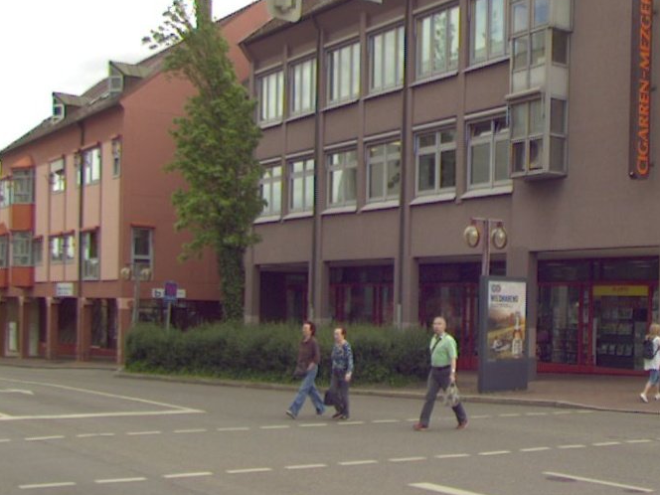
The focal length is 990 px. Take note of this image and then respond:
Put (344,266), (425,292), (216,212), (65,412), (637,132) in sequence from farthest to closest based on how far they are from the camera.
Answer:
1. (344,266)
2. (425,292)
3. (216,212)
4. (637,132)
5. (65,412)

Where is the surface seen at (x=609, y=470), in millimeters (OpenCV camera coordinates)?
(3049, 2335, 10392)

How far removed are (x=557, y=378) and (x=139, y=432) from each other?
14291 millimetres

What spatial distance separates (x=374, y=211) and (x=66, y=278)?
73.5ft

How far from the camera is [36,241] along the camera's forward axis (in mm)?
54129

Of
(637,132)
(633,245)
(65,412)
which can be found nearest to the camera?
(65,412)

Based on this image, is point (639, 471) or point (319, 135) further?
point (319, 135)

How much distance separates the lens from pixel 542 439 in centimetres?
1333

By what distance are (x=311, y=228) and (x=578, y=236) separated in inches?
528

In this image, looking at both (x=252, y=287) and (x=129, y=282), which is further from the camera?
(x=129, y=282)

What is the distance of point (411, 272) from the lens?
30.4m

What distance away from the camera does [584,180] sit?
24207 mm

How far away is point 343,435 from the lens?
1378 cm

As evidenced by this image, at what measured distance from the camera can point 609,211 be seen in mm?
23440

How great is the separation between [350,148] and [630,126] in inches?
510

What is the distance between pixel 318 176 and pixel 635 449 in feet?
78.9

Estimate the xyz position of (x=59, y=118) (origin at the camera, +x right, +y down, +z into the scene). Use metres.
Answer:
(-13.98, -6.36, 53.88)

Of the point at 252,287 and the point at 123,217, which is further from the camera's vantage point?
the point at 123,217

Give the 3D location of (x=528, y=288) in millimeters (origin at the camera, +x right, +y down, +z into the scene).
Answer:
(5262, 1029, 25665)

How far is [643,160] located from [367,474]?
14.4 meters

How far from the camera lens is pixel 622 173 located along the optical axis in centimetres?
2317

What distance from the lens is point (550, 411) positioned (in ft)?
60.3

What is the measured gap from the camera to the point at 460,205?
2850cm
